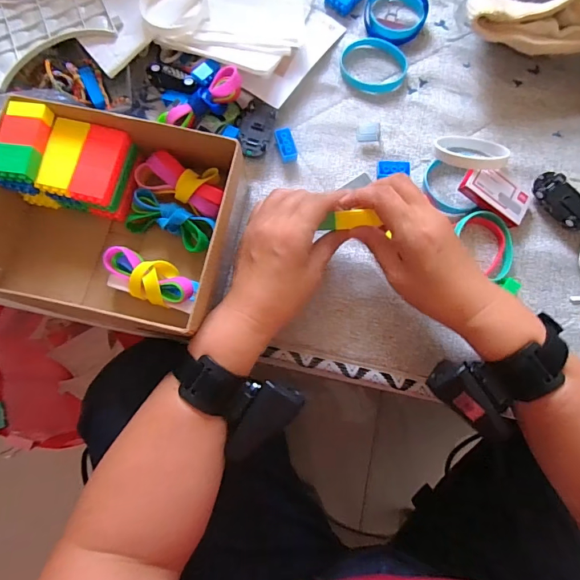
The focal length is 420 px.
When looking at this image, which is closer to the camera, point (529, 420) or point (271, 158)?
point (529, 420)

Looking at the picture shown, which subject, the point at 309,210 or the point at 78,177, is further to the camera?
the point at 78,177

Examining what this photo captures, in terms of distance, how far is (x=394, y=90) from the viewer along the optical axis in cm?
44.5

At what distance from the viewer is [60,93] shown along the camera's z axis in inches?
16.75

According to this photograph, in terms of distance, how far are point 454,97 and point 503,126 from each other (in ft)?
0.201

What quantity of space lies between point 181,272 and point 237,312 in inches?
3.81

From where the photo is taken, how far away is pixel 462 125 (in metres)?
0.435

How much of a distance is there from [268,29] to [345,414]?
0.657 meters

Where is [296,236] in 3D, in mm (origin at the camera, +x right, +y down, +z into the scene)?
(5, -42, 327)

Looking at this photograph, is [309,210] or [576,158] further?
[576,158]

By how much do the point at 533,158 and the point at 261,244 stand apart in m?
0.313

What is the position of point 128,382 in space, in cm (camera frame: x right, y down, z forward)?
(-15.8, 9.1, 42.0)

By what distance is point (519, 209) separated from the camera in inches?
15.71

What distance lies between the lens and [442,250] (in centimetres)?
30.4

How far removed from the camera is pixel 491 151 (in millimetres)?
426

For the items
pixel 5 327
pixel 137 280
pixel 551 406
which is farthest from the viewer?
pixel 5 327

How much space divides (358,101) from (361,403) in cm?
56.8

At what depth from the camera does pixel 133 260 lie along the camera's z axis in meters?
0.376

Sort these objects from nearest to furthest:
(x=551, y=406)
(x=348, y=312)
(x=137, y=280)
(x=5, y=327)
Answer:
(x=551, y=406) < (x=137, y=280) < (x=348, y=312) < (x=5, y=327)

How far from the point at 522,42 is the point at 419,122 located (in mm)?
126

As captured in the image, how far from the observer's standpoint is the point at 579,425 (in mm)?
290

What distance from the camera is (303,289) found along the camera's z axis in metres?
0.343

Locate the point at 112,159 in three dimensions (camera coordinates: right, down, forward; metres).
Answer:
(-0.158, -0.116, 0.374)
